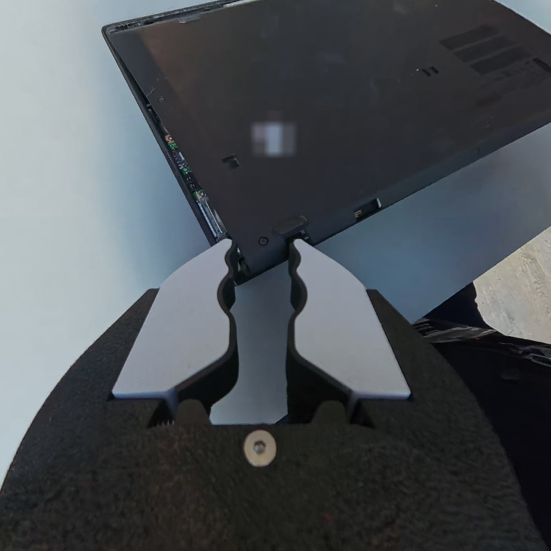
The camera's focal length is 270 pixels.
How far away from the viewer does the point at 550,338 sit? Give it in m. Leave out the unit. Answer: 1.360
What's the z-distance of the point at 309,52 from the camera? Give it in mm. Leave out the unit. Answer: 181
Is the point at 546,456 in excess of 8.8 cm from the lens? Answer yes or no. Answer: yes
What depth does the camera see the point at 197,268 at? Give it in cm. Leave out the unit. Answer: 10.2
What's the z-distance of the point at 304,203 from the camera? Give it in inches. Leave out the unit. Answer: 5.6
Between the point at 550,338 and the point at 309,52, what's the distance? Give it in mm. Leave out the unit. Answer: 1794
